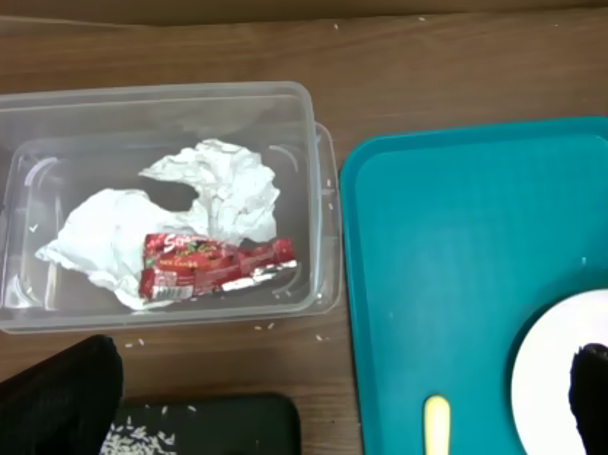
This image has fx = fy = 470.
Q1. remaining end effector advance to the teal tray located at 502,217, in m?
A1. approx. 0.335m

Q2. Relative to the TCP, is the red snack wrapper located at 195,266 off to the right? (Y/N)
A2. N

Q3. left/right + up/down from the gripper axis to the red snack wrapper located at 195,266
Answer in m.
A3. 0.137m to the left / 0.171m down

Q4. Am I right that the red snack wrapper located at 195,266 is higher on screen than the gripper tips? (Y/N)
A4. Y

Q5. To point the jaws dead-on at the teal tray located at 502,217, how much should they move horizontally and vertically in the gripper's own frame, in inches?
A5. 5.9in to the right / 6.0in down

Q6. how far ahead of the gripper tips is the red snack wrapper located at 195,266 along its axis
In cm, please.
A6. approx. 27.9cm

